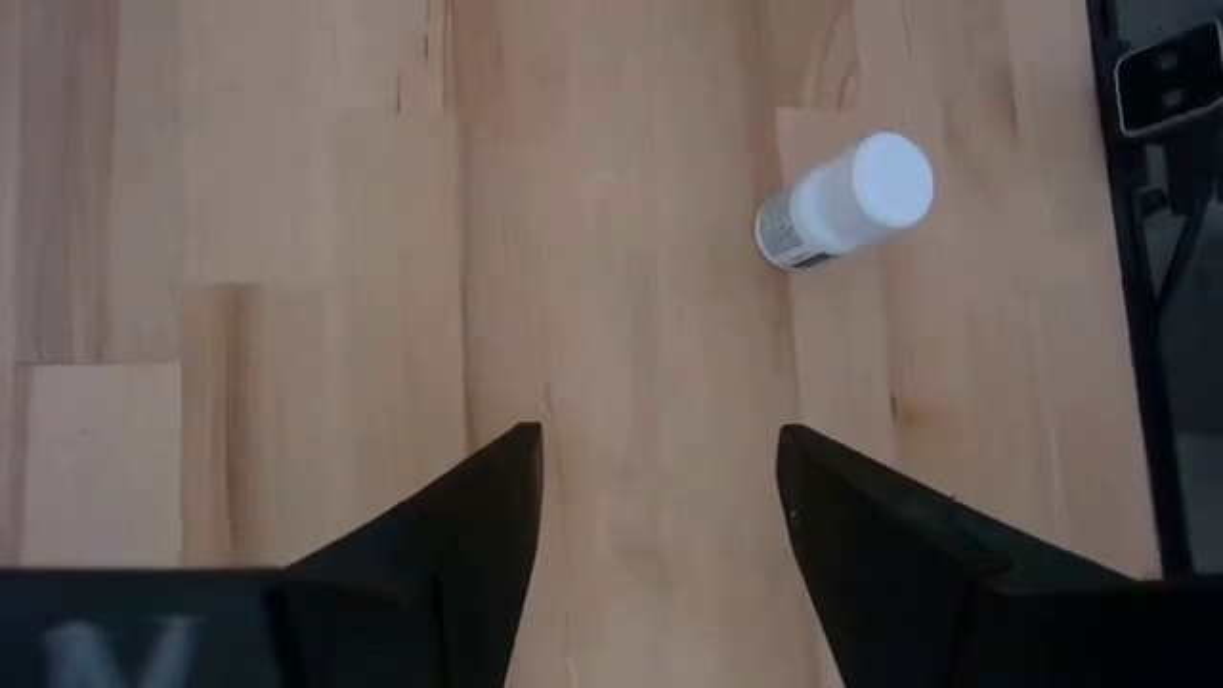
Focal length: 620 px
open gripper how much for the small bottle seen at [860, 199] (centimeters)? approximately 3.2 centimeters
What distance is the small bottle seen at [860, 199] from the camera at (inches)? approximately 8.1 inches
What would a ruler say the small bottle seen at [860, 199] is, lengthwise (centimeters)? approximately 7.2 centimeters
